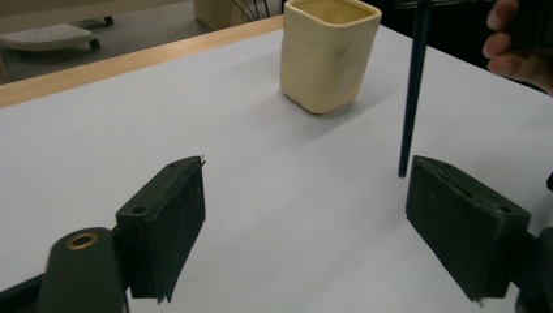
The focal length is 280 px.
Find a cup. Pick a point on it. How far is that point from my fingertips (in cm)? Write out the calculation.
Where the fingertips would meet: at (300, 175), depth ~ 11.4 cm
Cup: at (330, 52), depth ~ 27.6 cm
Ahead = object depth - fingertip depth = 27.6 - 11.4 = 16.2 cm
Right of the fingertips ~ 4.3 cm
Down from the fingertips ~ -10.9 cm
Straight-line distance = sqrt(ahead**2 + right**2 + down**2) = sqrt(16.2**2 + 4.3**2 + (-10.9)**2) = 20.0 cm
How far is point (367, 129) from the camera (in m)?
0.328
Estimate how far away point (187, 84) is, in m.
0.373
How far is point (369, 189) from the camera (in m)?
0.267
